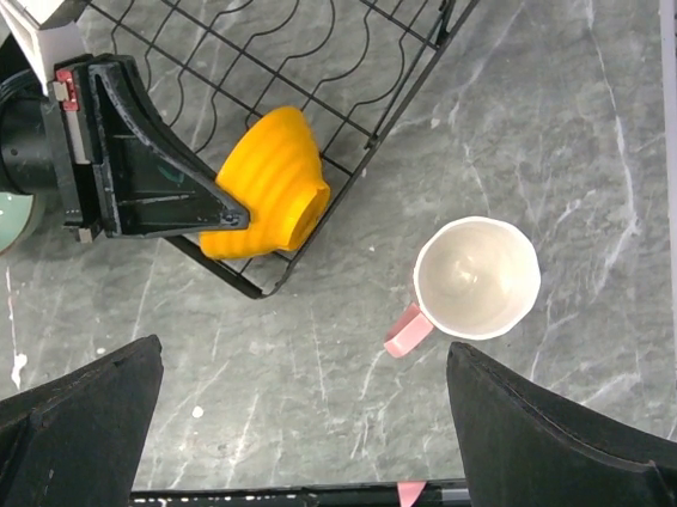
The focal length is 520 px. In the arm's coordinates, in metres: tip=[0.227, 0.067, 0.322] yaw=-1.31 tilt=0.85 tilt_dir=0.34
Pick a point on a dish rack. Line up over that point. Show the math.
Dish rack: pixel (238, 59)
Spot straight below the gripper: (349, 296)
Error right in the image ≈ -0.097 m
Error up in the image ≈ 0.210 m
Image right, in the arm's axes = (cos(yaw), sin(yaw)) = (cos(-1.31), sin(-1.31)) = (0.258, -0.966)
Image up, in the arm's axes = (-sin(yaw), cos(yaw)) = (0.966, 0.258)
Move = error right × image right + error up × image up = -0.097 × (0.258, -0.966) + 0.210 × (0.966, 0.258) = (0.178, 0.148) m
Goal = tip + move = (0.227, 0.067) + (0.178, 0.148) = (0.405, 0.215) m
Distance to move = √(0.178² + 0.148²) = 0.231 m
Already lined up (within 0.02 m)? 0.231 ≥ 0.02, so no
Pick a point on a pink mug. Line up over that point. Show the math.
Pink mug: pixel (477, 266)
Spot straight below the gripper: (349, 296)
Error right in the image ≈ 0.102 m
Error up in the image ≈ 0.027 m
Image right, in the arm's axes = (cos(yaw), sin(yaw)) = (cos(-1.31), sin(-1.31)) = (0.258, -0.966)
Image up, in the arm's axes = (-sin(yaw), cos(yaw)) = (0.966, 0.258)
Move = error right × image right + error up × image up = 0.102 × (0.258, -0.966) + 0.027 × (0.966, 0.258) = (0.052, -0.092) m
Goal = tip + move = (0.227, 0.067) + (0.052, -0.092) = (0.279, -0.025) m
Distance to move = √(0.052² + (-0.092)²) = 0.106 m
Already lined up (within 0.02 m)? 0.106 ≥ 0.02, so no
